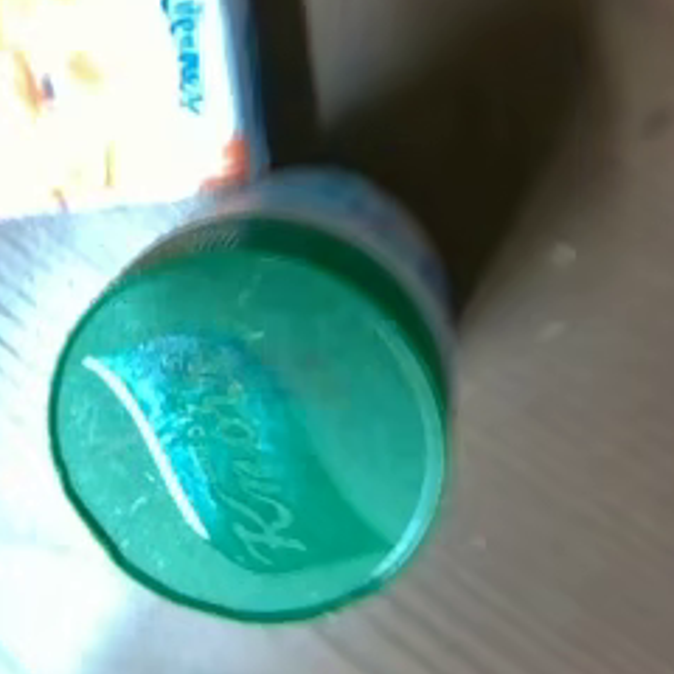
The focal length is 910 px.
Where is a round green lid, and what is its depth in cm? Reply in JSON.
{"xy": [251, 374], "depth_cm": 14.3}
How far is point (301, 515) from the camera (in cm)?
14.8
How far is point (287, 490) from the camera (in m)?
0.147
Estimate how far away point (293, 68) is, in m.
0.208
